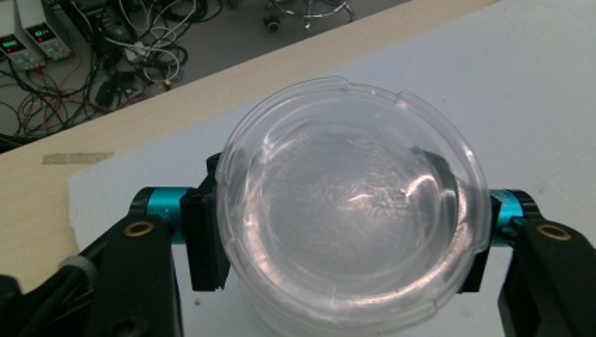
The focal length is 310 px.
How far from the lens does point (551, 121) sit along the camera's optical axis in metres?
0.303

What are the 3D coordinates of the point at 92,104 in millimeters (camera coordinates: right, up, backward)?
(-772, 240, -1133)

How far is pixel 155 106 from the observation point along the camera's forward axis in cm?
32.7

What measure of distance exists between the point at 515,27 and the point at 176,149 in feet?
1.358

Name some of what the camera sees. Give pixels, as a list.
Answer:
- clear lidded cup [352,211]

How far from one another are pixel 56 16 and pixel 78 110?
1.436 feet

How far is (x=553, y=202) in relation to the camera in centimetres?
26.3

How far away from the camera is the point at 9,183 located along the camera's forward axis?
282 millimetres

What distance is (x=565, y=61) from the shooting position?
0.341m

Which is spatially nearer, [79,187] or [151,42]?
[79,187]

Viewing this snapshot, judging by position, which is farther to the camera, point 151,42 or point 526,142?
point 151,42

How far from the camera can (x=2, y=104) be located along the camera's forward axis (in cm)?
112.6

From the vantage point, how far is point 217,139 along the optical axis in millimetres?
288

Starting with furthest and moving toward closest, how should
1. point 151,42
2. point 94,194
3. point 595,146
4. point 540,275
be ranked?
point 151,42 > point 595,146 > point 94,194 > point 540,275

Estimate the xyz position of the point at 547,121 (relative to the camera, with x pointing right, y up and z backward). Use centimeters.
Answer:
(25.0, 4.7, -30.3)

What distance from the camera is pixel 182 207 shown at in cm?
8.2

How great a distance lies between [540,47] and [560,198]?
195 mm

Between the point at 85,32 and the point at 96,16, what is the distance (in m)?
0.075
